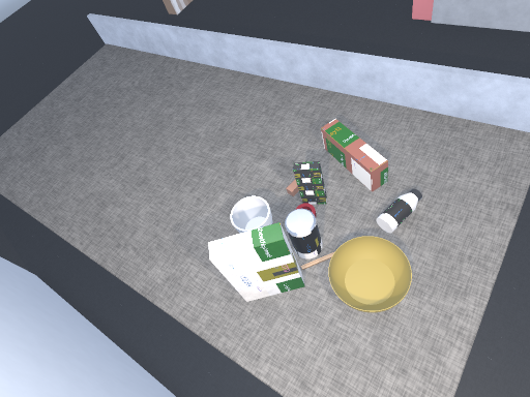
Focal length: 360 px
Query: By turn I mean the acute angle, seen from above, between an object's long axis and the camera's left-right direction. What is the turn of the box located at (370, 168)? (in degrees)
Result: 59°
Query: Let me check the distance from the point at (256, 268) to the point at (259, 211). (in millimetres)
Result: 249 millimetres
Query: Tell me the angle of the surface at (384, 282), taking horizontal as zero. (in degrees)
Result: 0°
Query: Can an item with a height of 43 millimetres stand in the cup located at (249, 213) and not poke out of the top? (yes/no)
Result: yes
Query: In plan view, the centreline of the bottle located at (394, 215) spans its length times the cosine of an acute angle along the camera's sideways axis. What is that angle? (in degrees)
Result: 40°
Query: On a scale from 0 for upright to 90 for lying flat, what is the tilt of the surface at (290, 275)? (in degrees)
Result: 0°
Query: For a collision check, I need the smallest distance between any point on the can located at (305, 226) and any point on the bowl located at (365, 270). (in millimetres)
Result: 44 millimetres
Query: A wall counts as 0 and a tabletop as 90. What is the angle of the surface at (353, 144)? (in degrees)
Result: 90°
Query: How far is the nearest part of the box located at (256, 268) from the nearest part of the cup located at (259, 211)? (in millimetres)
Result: 95 millimetres
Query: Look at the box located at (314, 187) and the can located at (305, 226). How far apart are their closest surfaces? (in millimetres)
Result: 86 millimetres
